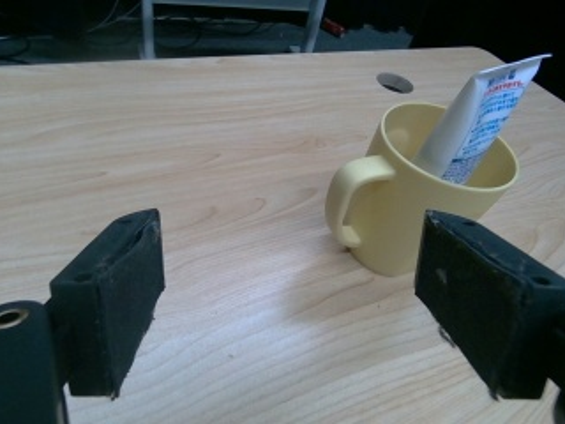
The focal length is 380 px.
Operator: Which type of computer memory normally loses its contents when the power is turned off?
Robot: RAM
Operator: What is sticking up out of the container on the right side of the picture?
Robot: It is a white squeeze tube with blue and red printing.
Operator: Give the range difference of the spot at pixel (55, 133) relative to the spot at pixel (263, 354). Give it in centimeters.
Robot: 8.5 cm
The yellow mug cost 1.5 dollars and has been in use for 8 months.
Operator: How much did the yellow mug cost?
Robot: The yellow mug cost 1.5 dollars.
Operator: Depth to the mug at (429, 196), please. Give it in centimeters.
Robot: 22.4 cm
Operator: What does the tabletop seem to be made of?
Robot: Wood or wood laminate
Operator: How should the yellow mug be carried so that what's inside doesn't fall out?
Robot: Keep it upright
